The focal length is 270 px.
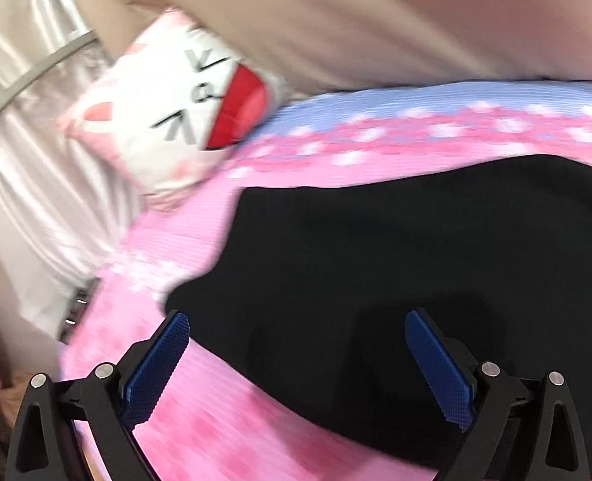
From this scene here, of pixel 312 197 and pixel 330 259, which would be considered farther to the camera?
pixel 312 197

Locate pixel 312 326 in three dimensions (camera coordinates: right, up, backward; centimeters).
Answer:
(1.2, -6.0, -18.6)

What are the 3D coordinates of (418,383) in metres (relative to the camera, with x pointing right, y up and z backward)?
(0.069, -0.081, -0.127)

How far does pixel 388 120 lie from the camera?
0.347 metres

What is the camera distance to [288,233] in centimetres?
25.5

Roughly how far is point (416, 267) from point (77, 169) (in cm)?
63.7

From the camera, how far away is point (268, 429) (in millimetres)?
149

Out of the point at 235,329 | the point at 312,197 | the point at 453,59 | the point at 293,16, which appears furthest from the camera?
the point at 293,16

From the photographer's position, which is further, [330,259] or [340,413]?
[330,259]

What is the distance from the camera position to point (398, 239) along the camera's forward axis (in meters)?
0.196

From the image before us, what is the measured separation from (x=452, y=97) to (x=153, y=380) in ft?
1.477

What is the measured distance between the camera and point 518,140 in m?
0.211

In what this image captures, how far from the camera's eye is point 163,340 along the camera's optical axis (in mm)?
88

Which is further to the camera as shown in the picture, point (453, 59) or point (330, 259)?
point (453, 59)

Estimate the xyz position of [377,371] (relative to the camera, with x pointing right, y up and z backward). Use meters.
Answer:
(0.049, -0.079, -0.144)

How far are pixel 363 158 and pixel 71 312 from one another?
0.642 meters

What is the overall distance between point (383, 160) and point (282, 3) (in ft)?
1.020

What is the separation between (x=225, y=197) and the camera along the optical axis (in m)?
0.402

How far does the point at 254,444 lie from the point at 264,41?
0.571m

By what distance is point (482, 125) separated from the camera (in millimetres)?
252

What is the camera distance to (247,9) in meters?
0.343

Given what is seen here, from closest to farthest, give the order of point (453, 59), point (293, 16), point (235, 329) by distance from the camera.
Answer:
point (235, 329)
point (453, 59)
point (293, 16)

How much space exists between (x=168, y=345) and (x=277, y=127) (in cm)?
48.9
